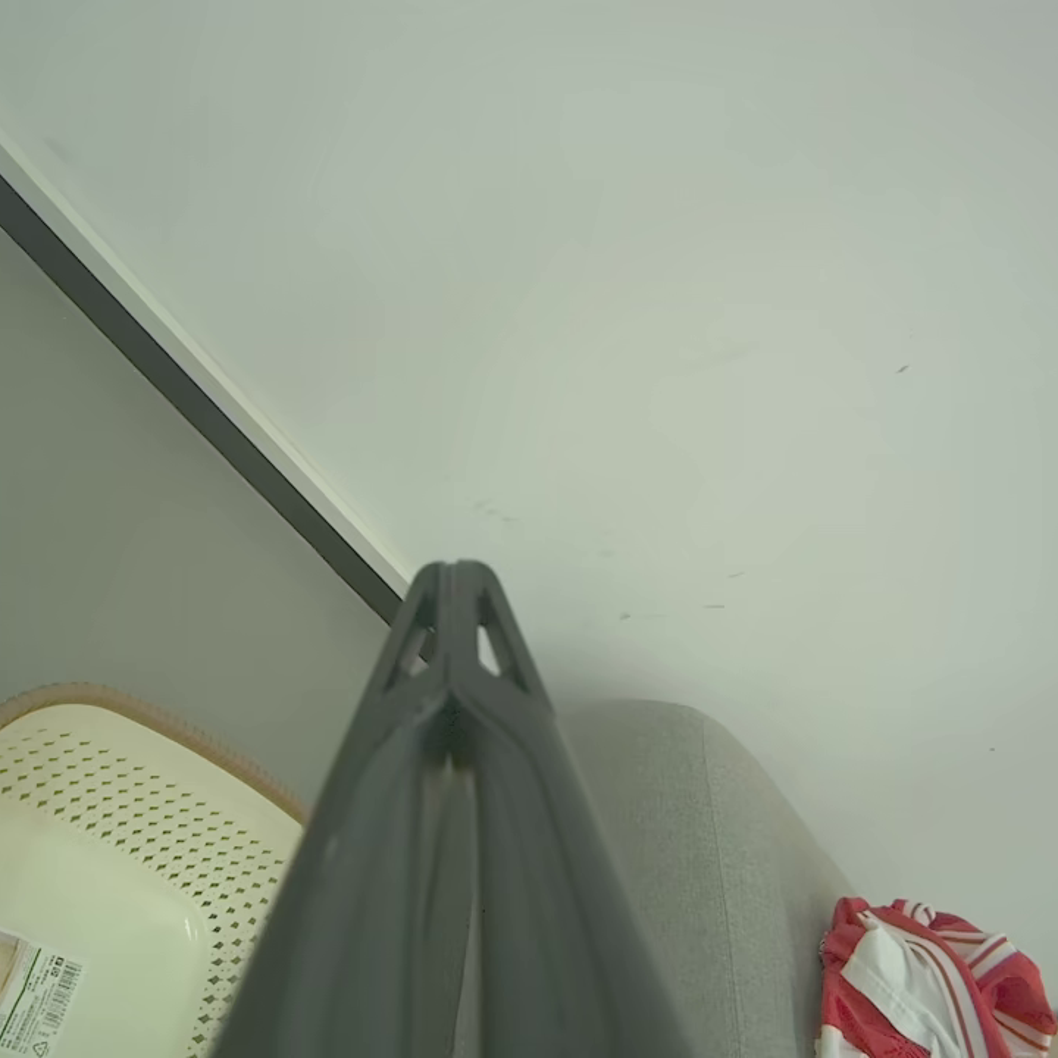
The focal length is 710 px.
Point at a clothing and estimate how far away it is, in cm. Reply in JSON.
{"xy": [926, 979], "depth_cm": 51.7}
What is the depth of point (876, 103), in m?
0.47
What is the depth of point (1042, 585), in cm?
68.0
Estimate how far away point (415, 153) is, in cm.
53.1
